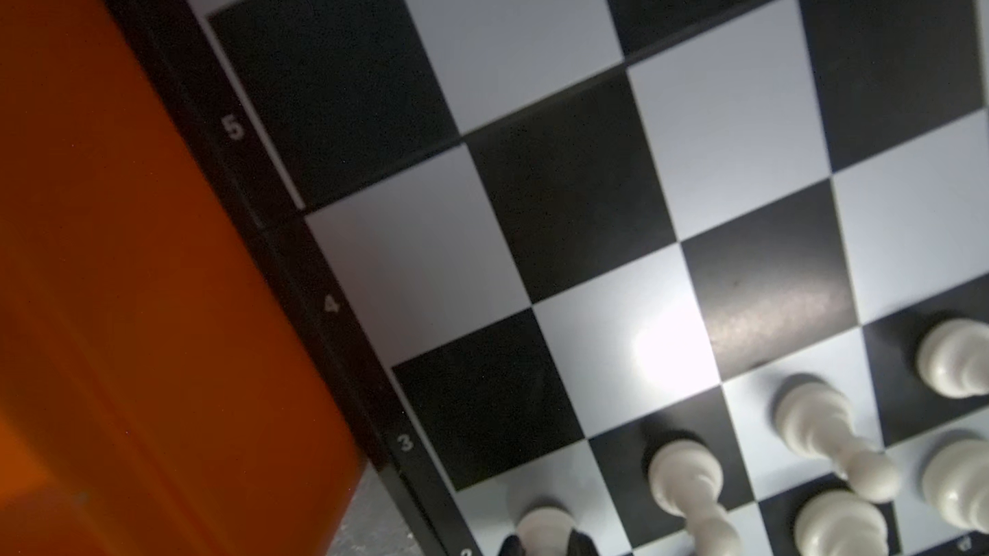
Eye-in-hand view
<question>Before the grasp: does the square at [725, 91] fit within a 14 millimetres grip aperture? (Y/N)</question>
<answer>N</answer>
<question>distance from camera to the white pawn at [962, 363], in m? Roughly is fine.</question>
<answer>It's about 0.09 metres away.</answer>
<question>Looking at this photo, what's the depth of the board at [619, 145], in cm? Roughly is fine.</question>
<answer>The depth is 8 centimetres.</answer>
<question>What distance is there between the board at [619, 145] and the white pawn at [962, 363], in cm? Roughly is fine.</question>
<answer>Around 8 centimetres, point to point.</answer>
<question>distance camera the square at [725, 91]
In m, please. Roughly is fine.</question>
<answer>I'd say 0.08 metres.</answer>
